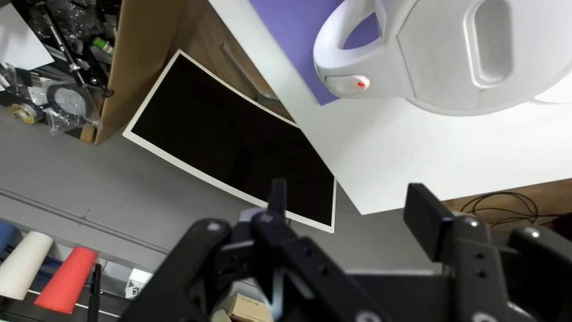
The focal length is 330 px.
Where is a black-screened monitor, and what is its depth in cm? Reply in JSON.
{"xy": [232, 138], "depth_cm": 111.1}
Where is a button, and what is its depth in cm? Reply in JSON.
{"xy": [344, 83], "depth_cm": 23.6}
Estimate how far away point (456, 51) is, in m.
0.197
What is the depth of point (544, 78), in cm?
20.4
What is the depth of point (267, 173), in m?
1.122
